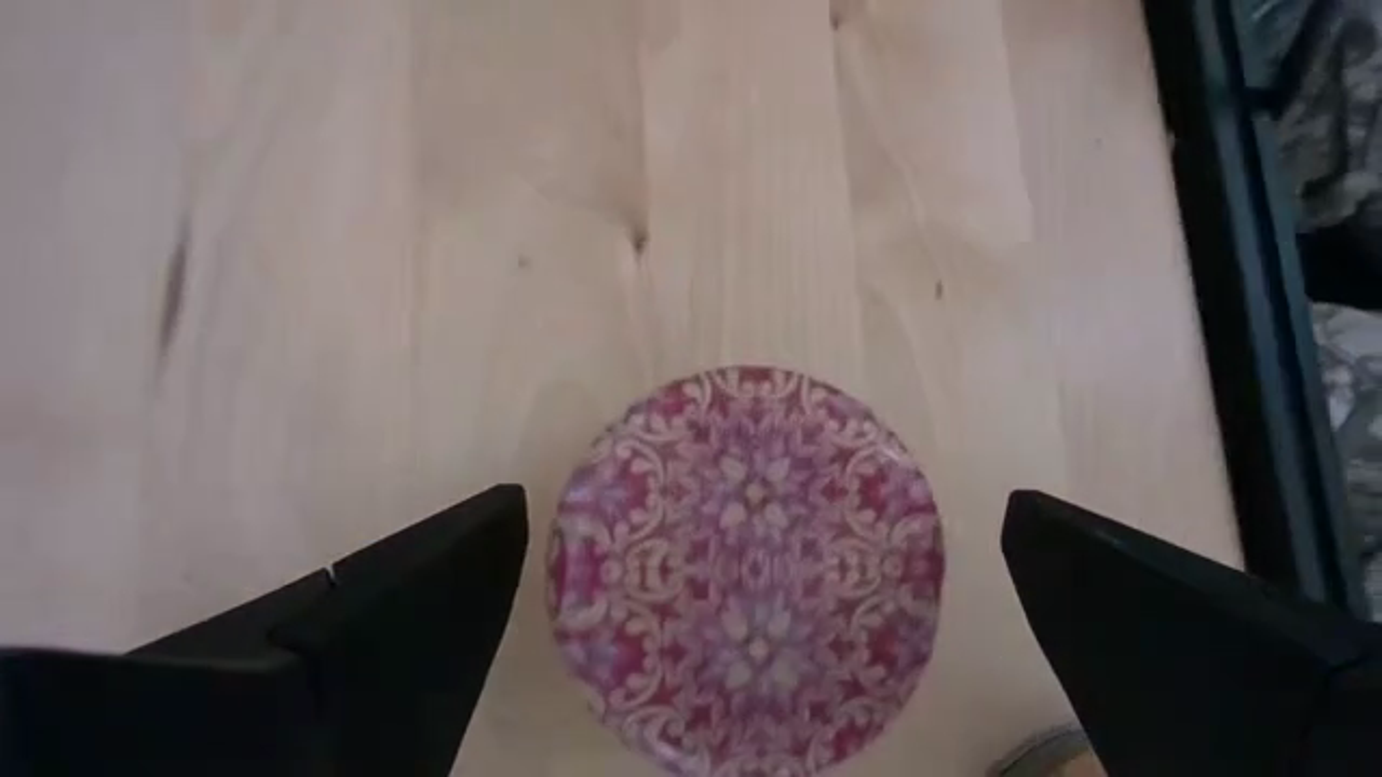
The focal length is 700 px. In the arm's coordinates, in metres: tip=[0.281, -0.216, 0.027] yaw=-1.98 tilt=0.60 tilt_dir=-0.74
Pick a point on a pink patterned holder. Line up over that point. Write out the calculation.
Pink patterned holder: pixel (746, 570)
Where the gripper would land: (749, 519)
Offset right in the picture ≈ -0.001 m
Offset up in the picture ≈ -0.008 m
Picture right, in the arm's axes = (cos(yaw), sin(yaw)) = (cos(-1.98), sin(-1.98)) = (-0.398, -0.917)
Picture up, in the arm's axes = (-sin(yaw), cos(yaw)) = (0.917, -0.398)
Move = offset right * picture right + offset up * picture up = -0.001 * (-0.398, -0.917) + (-0.008) * (0.917, -0.398) = (-0.007, 0.004) m
New position = tip + move = (0.281, -0.216) + (-0.007, 0.004) = (0.274, -0.212) m
Distance to move = sqrt((-0.007)^2 + 0.004^2) = 0.008 m
Lined up before the move (within 0.02 m)? 0.008 < 0.02, so yes
